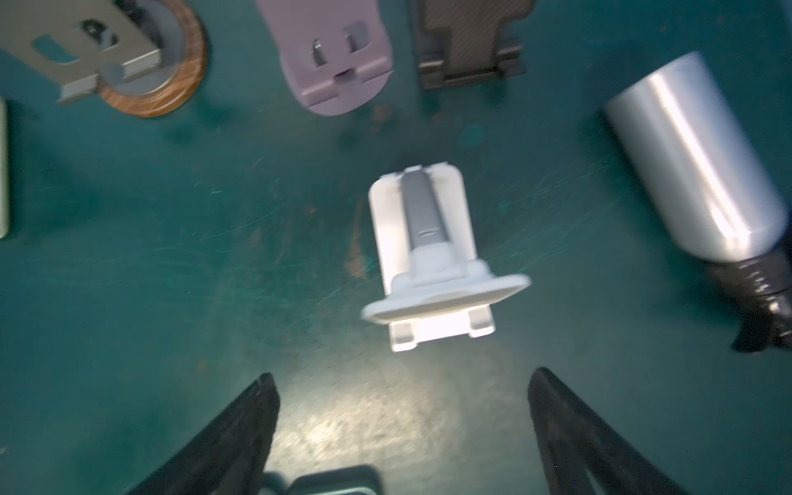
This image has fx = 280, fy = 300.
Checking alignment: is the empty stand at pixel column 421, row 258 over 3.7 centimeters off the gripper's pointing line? nope
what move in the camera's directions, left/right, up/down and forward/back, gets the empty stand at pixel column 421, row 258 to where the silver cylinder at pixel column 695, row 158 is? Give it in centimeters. right: 16.1 centimeters, up: 5.0 centimeters and forward: 3.5 centimeters
